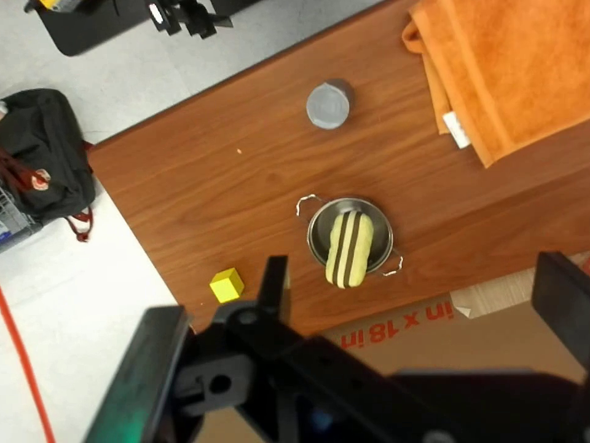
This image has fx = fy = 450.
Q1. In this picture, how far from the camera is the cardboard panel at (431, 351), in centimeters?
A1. The depth is 50.9 centimeters.

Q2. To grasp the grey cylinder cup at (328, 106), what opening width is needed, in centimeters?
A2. Maybe 4.4 centimeters.

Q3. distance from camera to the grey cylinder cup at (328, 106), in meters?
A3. 0.439 meters from the camera.

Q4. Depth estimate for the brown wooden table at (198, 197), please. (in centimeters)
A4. About 56.5 centimeters from the camera.

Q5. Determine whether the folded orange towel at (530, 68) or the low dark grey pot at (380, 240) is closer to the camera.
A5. I'd say the folded orange towel.

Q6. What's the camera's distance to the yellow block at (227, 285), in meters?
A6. 0.575 meters or so.

